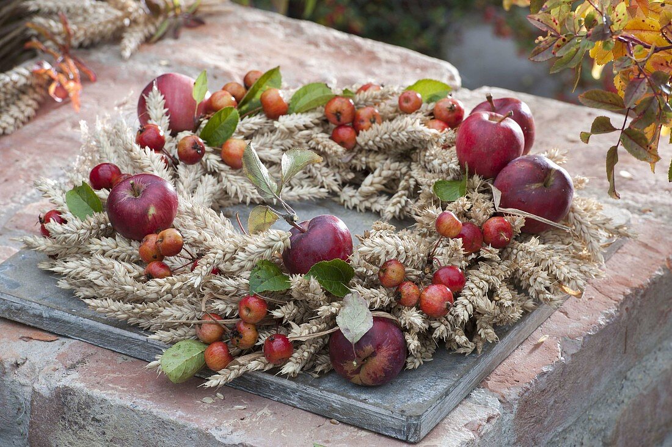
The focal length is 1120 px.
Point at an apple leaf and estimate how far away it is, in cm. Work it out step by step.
Position in the image: (259, 173)
Edge pixels: (245, 148), (273, 198)
Span in the image = √((273 - 245)² + (198 - 148)²) = 57 px
True span ≈ 5.0 cm
Depth = focal length × true span / span in the image = 1120 × 5.0 / 57 = 98.2 cm
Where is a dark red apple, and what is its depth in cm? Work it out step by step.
Position in the image: (536, 190)
Edge pixels: (504, 167), (566, 214)
Span in the image = √((566 - 504)² + (214 - 167)²) = 78 px
True span ≈ 7.0 cm
Depth = focal length × true span / span in the image = 1120 × 7.0 / 78 = 100.5 cm
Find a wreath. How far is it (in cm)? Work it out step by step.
Position in the image: (258, 265)
Edge pixels: (46, 214), (602, 256)
Span in the image = √((602 - 46)² + (256 - 214)²) = 558 px
True span ≈ 49.3 cm
Depth = focal length × true span / span in the image = 1120 × 49.3 / 558 = 99.0 cm
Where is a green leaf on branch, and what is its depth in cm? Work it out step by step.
Position in the image: (354, 317)
Edge pixels: (354, 292), (354, 344)
Span in the image = 344 - 292 = 52 px
True span ≈ 4.1 cm
Depth = focal length × true span / span in the image = 1120 × 4.1 / 52 = 88.3 cm
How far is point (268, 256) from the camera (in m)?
0.937
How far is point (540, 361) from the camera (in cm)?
100.5
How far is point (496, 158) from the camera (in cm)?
104.9
